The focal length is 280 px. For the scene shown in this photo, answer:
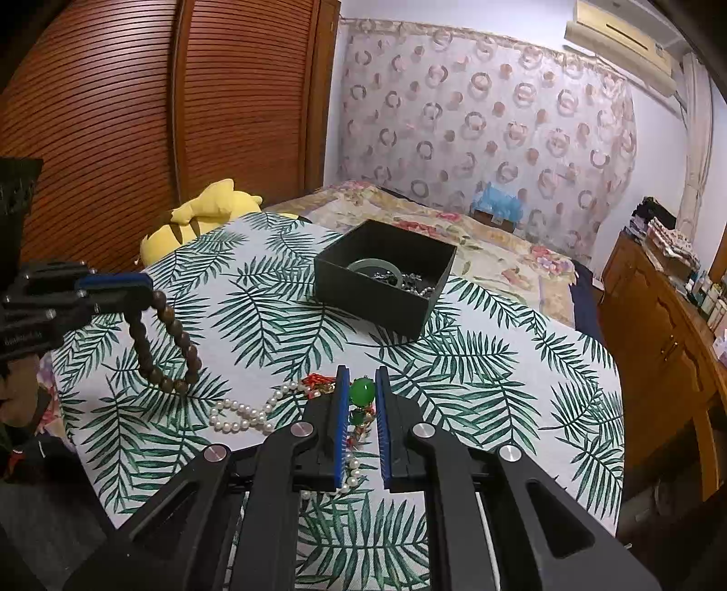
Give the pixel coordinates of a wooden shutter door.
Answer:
(136,113)

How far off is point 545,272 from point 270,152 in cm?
137.0

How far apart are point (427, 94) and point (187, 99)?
5.492ft

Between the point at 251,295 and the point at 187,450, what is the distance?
200 mm

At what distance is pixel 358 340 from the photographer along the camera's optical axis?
0.284 m

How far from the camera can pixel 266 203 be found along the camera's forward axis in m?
1.238

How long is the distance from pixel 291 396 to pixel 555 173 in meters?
2.124

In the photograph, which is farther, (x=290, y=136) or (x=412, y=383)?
(x=290, y=136)

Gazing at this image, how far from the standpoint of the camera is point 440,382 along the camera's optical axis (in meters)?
0.251

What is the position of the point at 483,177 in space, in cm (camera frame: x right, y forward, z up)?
(89.1, 176.7, 94.4)

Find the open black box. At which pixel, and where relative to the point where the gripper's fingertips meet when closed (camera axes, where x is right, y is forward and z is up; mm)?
[386, 272], offset (31, 229, 80)

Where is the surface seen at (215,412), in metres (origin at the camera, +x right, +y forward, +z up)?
(-0.126, 0.205, -0.090)

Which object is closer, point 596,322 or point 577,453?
point 577,453

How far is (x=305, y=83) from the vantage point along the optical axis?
1.036 m

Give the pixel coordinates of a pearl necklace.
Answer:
(246, 412)

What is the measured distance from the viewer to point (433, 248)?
0.350 meters

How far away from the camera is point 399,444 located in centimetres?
7.7

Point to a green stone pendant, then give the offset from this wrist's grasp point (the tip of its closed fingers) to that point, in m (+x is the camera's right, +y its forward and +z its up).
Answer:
(362, 391), offset (-0.001, -0.017, 0.002)

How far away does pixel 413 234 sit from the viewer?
35.6 cm

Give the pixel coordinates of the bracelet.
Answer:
[164, 350]

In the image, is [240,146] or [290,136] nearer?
[240,146]

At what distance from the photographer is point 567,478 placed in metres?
0.166
